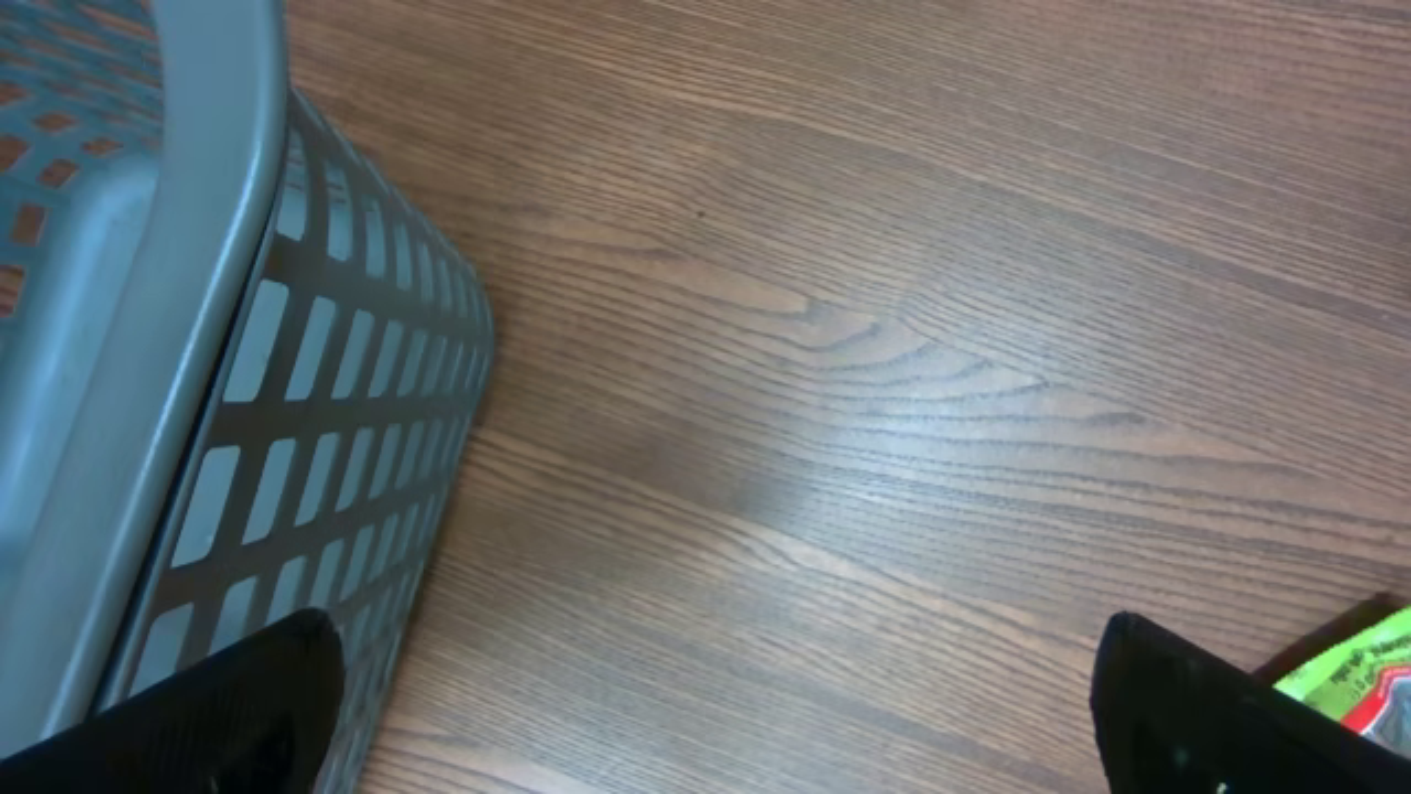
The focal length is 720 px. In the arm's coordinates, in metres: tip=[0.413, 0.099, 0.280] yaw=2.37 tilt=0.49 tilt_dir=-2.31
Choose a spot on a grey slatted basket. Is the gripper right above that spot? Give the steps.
Grey slatted basket: at (164, 550)
Where the gripper would land: (715, 483)
Gap right in the image ≈ -0.109 m
Gap up in the image ≈ 0.004 m
Image right, in the arm's axes = (cos(yaw), sin(yaw)) = (cos(2.37), sin(2.37)) = (-0.717, 0.697)
Image up, in the arm's axes = (-sin(yaw), cos(yaw)) = (-0.697, -0.717)
Move = gap right × image right + gap up × image up = -0.109 × (-0.717, 0.697) + 0.004 × (-0.697, -0.717) = (0.075, -0.079) m
New position = tip + move = (0.413, 0.099) + (0.075, -0.079) = (0.488, 0.020) m
Distance to move = √(0.075² + (-0.079)²) = 0.109 m
Lined up (within 0.02 m)? 0.109 ≥ 0.02, so no
